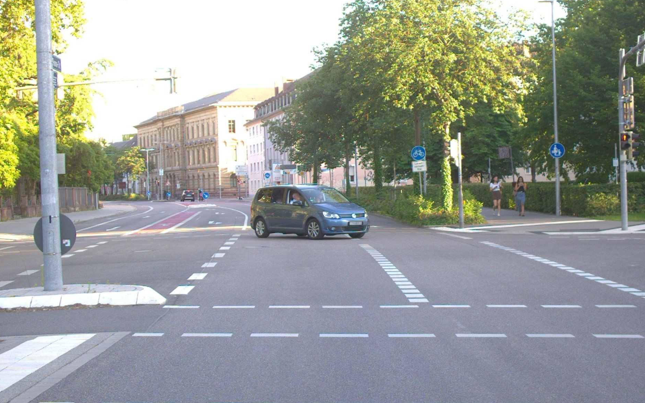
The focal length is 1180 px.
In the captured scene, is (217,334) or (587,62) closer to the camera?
(217,334)

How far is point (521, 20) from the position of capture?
42057 mm

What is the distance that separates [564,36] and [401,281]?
30359mm

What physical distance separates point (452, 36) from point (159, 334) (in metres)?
29.6

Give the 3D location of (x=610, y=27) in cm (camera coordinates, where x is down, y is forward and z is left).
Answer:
(-711, 4863, -1185)

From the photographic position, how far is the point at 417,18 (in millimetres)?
43752

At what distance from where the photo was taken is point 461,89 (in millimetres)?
43093

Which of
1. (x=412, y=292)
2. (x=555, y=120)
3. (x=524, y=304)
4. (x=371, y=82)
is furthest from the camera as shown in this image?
(x=555, y=120)

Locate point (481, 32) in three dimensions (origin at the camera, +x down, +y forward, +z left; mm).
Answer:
(-6101, 43004, -5786)

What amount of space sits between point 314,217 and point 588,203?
625 inches

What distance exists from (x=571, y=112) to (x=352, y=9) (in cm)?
1066

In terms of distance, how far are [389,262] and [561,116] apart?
104 feet

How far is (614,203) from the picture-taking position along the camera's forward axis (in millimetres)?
44341

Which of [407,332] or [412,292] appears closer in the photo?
[407,332]

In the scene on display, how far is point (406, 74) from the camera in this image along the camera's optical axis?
43.0m

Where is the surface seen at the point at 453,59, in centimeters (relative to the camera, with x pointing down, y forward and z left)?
(-502, 4191, -465)

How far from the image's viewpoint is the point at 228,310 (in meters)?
14.7

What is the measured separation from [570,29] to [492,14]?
40.1 ft

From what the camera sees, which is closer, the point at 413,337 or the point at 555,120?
the point at 413,337

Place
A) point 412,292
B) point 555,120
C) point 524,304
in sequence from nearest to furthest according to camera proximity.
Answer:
point 524,304
point 412,292
point 555,120

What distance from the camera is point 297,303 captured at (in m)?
15.8

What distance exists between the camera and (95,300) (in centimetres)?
1549

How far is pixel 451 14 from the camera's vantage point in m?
40.9
